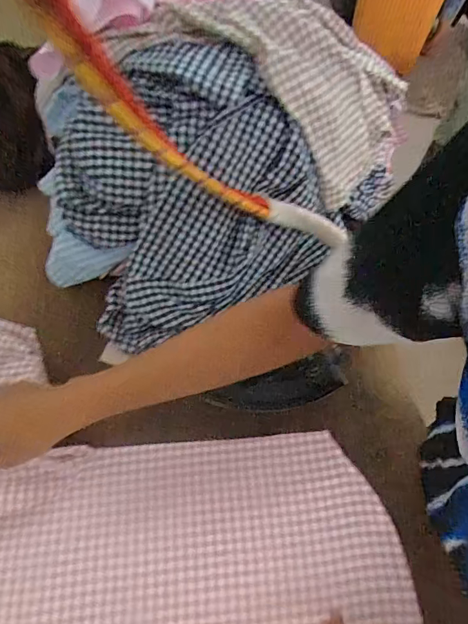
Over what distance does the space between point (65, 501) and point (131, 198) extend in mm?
393

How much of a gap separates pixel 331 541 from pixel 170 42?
654 millimetres

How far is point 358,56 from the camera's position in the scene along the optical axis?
0.708 metres

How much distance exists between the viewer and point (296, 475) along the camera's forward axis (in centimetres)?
57.0

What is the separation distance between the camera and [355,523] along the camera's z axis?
0.546 meters

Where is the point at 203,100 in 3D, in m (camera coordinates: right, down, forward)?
(-0.037, -0.253, 0.511)

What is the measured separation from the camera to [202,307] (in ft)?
2.039

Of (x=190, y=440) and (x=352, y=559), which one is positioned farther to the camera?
(x=190, y=440)

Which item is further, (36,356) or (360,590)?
(36,356)

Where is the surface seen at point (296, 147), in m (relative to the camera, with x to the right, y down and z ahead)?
(0.085, -0.223, 0.577)

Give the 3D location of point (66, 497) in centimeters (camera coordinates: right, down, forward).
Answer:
(-21.3, 23.6, 54.1)

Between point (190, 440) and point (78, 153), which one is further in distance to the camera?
point (190, 440)

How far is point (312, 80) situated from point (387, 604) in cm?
66.4

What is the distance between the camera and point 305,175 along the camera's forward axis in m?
0.595

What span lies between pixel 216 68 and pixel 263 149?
11.3cm

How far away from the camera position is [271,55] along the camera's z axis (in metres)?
0.534

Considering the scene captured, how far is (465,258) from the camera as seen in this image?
25.5cm

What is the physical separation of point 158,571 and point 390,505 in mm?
315

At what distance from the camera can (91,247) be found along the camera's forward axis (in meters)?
0.607

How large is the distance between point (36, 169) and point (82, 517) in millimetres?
547

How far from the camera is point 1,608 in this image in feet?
1.613
